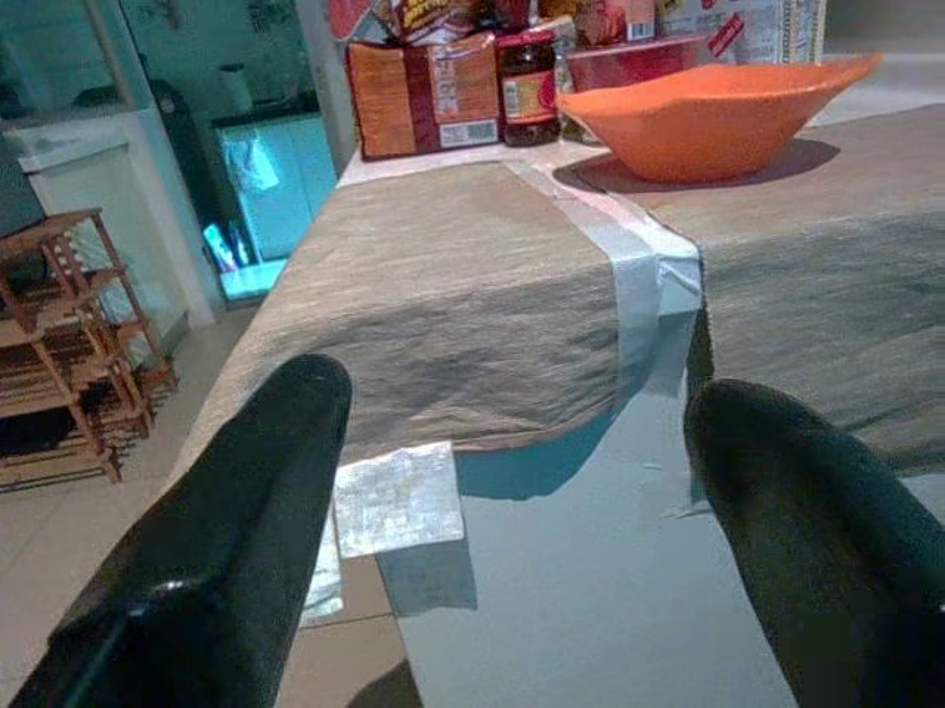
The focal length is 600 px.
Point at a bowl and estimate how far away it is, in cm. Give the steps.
Pixel: (622, 65)
Edge pixels: (569, 73), (698, 52)
Span in pixels = sqrt((698 - 569)^2 + (73 - 52)^2) = 131 px
Actual span: about 11.2 cm
Distance = focal length * actual span / span in pixels = 600 * 11.2 / 131 = 51.3 cm
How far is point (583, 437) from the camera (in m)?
0.364
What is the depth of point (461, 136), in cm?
66.2
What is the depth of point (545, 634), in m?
0.449
